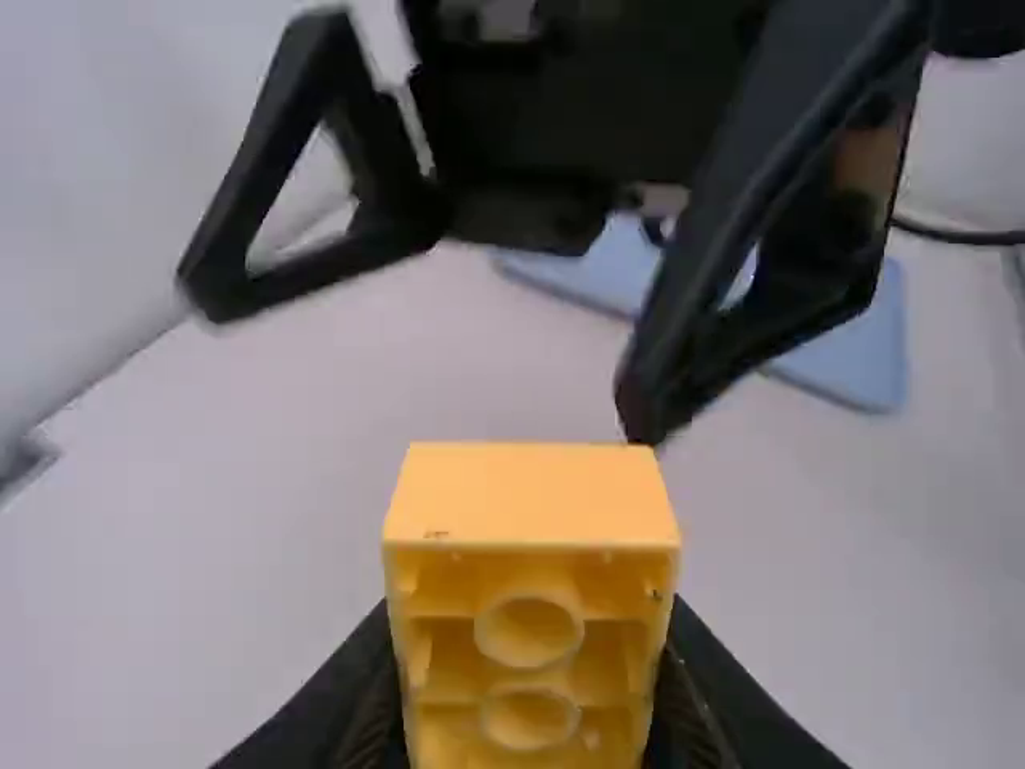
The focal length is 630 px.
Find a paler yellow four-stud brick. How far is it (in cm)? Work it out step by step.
Pixel: (532, 553)
Endpoints: (389, 605), (670, 605)
Apparent span = 670 − 389 = 281 px
Physical span ≈ 3.1 cm
Distance = focal length × physical span ÷ apparent span = 630 × 3.1 ÷ 281 = 7.0 cm
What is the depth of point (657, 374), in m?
0.09
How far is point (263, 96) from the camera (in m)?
0.14
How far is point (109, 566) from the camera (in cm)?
33.6
